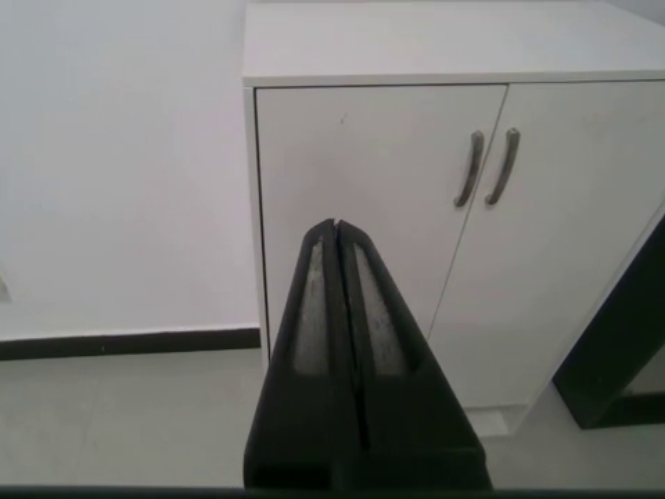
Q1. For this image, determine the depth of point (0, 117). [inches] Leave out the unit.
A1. 26

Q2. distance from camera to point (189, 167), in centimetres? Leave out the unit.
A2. 75

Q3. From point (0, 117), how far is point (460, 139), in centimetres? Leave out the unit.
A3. 66

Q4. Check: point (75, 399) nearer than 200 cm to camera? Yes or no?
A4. Yes

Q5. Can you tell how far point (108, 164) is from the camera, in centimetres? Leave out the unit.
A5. 73

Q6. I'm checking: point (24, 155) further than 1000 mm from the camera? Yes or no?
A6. No

